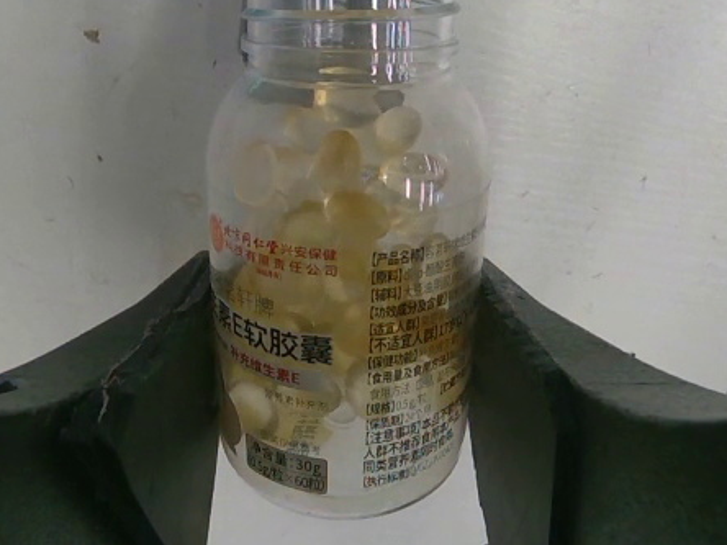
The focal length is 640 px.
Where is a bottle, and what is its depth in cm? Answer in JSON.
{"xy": [349, 159], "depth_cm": 9.4}
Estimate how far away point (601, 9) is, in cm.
16.8
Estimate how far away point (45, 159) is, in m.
0.182
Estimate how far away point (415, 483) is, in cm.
11.4
